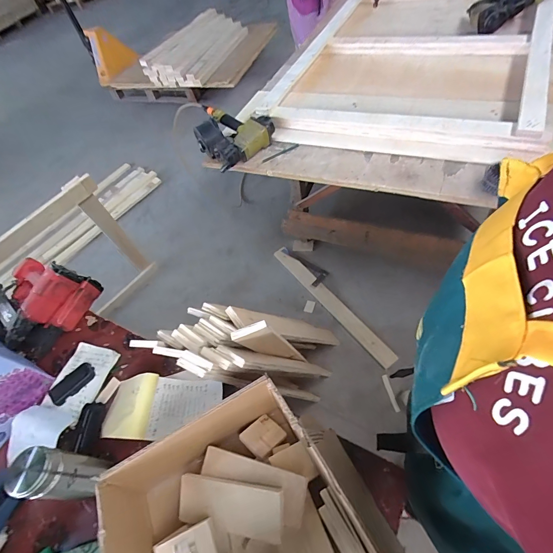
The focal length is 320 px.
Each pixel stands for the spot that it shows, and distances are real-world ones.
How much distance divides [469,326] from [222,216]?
1.926 meters

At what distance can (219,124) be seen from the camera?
128.0cm

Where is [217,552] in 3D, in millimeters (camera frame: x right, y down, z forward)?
(-93, 441, 508)

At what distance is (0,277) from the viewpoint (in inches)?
79.17

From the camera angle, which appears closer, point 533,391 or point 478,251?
point 533,391

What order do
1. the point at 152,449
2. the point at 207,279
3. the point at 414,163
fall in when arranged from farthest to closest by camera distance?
1. the point at 207,279
2. the point at 414,163
3. the point at 152,449

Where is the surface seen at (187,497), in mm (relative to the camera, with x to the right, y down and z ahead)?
(-154, 381, 548)

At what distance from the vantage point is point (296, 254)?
175.0cm

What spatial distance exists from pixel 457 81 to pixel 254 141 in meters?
0.811

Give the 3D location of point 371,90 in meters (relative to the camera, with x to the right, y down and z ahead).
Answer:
(0.386, -0.757, 1.294)

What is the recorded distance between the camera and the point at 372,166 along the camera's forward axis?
105.5 centimetres

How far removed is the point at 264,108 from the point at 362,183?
526 millimetres

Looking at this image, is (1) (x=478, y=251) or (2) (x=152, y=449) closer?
(1) (x=478, y=251)

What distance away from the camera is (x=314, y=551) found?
48.7 cm

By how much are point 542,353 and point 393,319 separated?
1296 millimetres

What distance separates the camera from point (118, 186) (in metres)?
2.527

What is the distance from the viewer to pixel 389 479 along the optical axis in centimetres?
56.3

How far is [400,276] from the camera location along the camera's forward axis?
153.8 cm

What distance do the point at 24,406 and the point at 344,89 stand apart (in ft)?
4.925

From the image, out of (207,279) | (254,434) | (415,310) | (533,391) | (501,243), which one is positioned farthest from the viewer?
(207,279)

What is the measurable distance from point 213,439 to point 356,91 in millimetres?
1356

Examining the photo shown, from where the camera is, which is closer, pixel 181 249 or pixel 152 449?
pixel 152 449

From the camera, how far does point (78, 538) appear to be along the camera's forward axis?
1.984 ft
